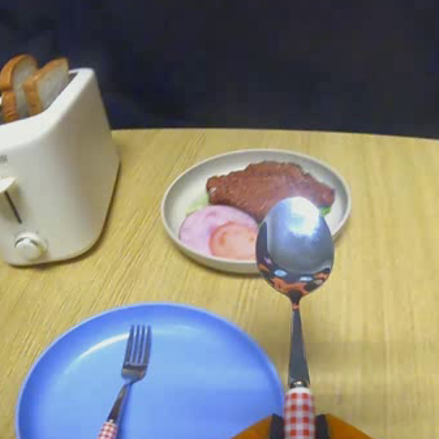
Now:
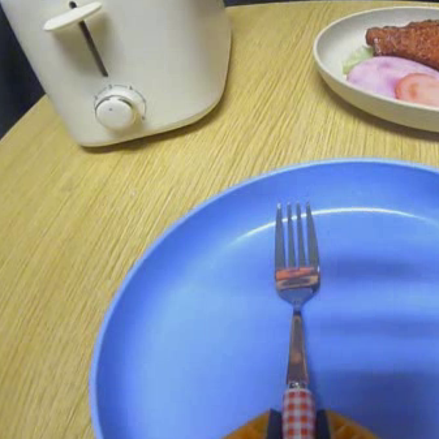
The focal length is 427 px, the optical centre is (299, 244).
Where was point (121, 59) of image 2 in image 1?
[30, 213]
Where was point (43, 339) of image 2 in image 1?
out of view
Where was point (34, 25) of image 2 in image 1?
out of view
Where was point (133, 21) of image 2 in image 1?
[37, 188]
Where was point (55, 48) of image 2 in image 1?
out of view
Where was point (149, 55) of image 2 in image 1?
[49, 210]
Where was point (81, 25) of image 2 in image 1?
[3, 193]
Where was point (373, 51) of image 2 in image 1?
[208, 199]
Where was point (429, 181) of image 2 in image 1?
[207, 321]
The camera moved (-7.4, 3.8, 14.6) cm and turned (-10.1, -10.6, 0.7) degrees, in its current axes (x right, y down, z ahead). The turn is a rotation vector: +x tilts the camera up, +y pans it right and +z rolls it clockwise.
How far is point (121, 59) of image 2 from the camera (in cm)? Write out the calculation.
In image 1: (30, 213)
Lens distortion: too large to triangulate
Depth ≈ 23.0 cm
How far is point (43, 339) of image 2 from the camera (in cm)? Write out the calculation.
In image 1: out of view, so can't triangulate
Depth ≈ 19.6 cm
